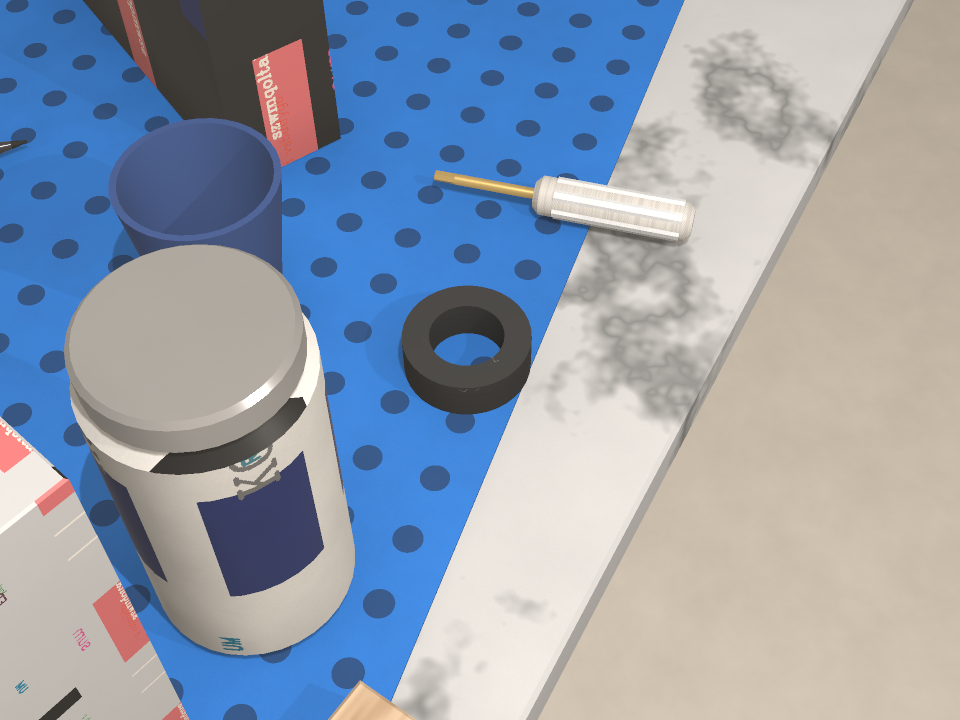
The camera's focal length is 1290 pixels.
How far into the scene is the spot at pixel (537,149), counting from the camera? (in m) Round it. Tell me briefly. It's about 0.64 meters away.
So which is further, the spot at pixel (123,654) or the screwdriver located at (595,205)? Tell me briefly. The screwdriver located at (595,205) sits farther back.
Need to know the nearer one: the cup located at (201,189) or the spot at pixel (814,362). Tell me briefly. The cup located at (201,189) is in front.
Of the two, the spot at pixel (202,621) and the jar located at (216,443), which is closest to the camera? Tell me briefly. The jar located at (216,443), it seems.
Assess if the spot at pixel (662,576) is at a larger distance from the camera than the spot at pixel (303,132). yes
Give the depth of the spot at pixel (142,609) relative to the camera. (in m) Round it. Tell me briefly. It's 0.49 meters away.
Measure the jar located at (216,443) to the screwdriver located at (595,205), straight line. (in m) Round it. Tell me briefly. ~0.27 meters
